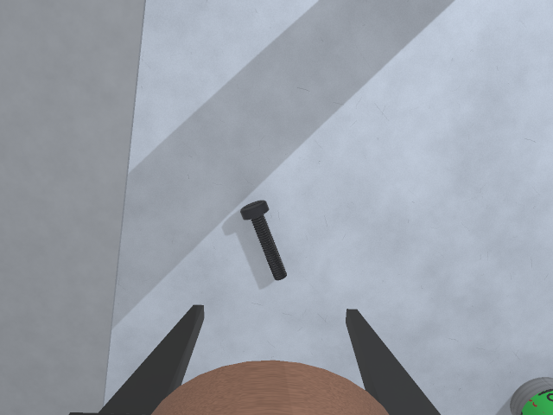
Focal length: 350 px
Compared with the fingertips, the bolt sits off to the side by 1 cm to the left.
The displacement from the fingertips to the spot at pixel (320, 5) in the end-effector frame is 3 cm to the right, 17 cm up and 13 cm forward.
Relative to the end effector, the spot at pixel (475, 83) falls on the right.
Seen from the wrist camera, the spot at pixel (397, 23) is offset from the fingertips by 9 cm to the right.
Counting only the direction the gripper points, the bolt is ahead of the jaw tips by 11 cm.
